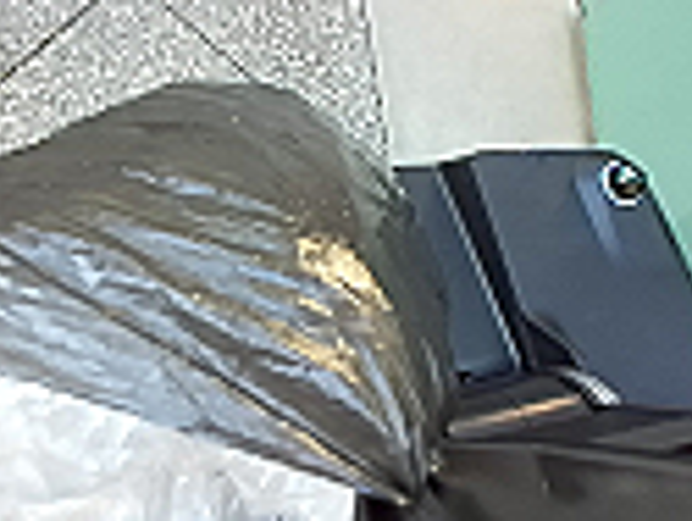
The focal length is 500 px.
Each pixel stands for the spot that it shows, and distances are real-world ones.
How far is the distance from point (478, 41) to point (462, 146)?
0.770ft

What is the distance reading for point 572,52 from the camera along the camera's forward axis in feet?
3.540

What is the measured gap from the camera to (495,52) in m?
1.017

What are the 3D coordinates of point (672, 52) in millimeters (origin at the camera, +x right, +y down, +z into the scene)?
(605, -388, 990)

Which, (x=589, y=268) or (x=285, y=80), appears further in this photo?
(x=285, y=80)

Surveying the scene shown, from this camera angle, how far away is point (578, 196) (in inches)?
23.92

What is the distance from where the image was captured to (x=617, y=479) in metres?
0.230

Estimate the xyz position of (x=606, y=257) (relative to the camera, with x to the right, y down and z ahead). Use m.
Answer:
(0.288, -0.003, 0.587)

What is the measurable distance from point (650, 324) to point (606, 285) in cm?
6.2

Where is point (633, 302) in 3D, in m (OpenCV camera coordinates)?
(0.312, 0.045, 0.576)

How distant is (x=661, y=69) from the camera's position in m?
1.013

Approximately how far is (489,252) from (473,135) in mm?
462

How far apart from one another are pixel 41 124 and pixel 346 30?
54.6 centimetres

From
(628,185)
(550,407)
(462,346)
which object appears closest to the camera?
(550,407)

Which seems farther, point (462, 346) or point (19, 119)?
point (19, 119)

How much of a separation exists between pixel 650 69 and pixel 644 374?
0.749 meters

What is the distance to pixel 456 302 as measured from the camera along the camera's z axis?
0.547m

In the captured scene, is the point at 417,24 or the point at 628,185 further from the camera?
the point at 417,24

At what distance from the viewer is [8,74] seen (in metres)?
0.723

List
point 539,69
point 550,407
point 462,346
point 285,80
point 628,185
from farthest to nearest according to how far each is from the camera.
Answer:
point 539,69
point 285,80
point 628,185
point 462,346
point 550,407

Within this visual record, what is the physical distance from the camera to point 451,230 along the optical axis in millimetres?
591

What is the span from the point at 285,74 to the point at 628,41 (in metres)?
0.716

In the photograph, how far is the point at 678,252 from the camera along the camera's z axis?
62.2 cm
